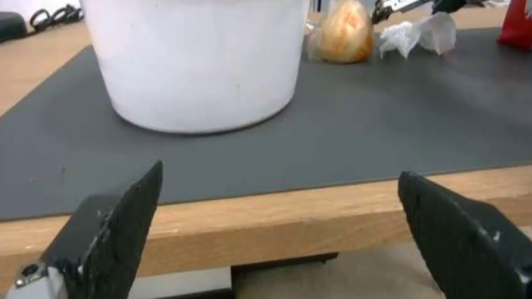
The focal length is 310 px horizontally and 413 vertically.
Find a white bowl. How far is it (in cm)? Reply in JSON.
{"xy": [198, 41], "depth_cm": 21.0}
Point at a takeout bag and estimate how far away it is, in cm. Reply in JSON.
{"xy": [530, 29], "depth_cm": 45.2}
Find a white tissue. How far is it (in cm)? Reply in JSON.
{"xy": [433, 32], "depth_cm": 43.8}
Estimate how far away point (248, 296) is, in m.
1.15
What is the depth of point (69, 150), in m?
0.24
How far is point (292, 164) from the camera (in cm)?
22.5
